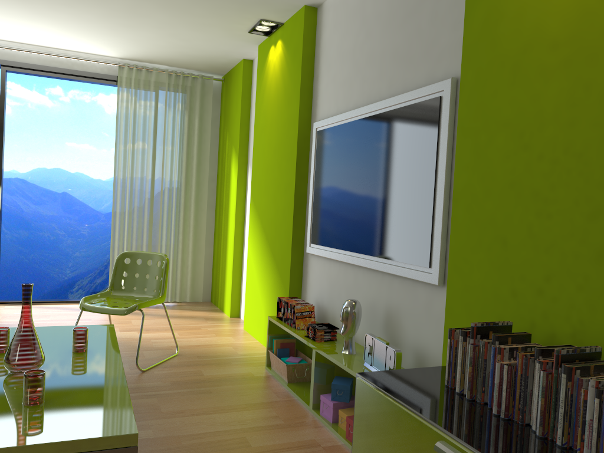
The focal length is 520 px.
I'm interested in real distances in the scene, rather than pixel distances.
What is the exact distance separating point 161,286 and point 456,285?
94.7 inches

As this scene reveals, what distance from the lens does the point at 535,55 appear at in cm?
181

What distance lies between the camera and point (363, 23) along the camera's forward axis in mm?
3188

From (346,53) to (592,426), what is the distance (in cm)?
269

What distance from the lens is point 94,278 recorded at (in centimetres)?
1146

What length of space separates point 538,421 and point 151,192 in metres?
4.98

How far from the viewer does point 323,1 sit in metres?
3.72

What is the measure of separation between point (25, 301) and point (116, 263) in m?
1.66

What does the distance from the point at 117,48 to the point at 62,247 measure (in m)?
7.25

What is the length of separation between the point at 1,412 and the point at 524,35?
2.33 m

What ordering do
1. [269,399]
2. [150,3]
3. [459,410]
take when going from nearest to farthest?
[459,410]
[269,399]
[150,3]

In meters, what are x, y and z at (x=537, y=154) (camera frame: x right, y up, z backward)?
(0.80, 0.25, -1.79)

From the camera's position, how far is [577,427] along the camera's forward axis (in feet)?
4.32

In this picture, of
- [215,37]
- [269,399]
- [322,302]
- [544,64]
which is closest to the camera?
[544,64]

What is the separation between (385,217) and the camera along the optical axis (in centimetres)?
280

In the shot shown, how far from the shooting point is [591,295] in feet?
5.17

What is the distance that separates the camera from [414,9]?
2.69 meters

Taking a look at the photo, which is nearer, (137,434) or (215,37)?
(137,434)

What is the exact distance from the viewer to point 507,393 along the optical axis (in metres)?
1.50

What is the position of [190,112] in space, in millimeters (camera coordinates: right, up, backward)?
(-1250, 1277, -5850)

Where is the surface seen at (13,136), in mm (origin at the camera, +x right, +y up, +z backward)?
(-5910, 1841, -10706)

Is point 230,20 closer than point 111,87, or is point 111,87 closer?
point 230,20

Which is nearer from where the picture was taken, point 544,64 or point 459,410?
point 459,410
